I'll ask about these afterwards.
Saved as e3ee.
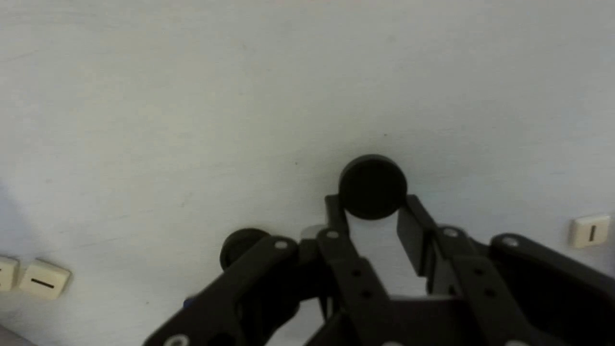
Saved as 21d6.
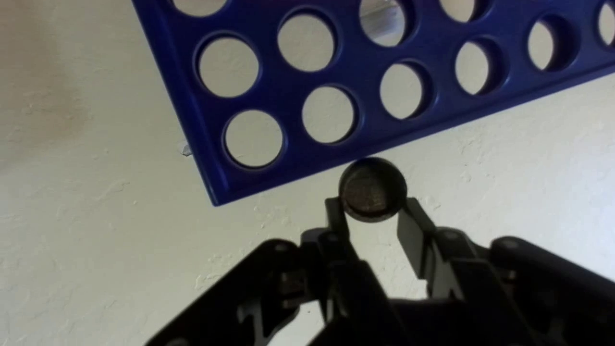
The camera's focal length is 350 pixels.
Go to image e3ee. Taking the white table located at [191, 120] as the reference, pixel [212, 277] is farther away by 36 millimeters.
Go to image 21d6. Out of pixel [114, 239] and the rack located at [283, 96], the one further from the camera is pixel [114, 239].
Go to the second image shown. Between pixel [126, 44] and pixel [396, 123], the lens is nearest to pixel [396, 123].
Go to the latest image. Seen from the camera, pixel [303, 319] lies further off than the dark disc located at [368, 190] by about 167 millimeters.
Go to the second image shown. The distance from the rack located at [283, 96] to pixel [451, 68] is 75 millimeters.
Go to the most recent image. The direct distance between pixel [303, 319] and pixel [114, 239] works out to 182 millimeters.
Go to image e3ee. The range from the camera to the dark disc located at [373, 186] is 166 millimeters.
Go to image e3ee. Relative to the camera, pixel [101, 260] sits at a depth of 188 millimeters.
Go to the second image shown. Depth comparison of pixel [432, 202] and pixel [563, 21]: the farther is pixel [432, 202].
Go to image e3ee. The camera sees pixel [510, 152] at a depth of 180 millimeters.
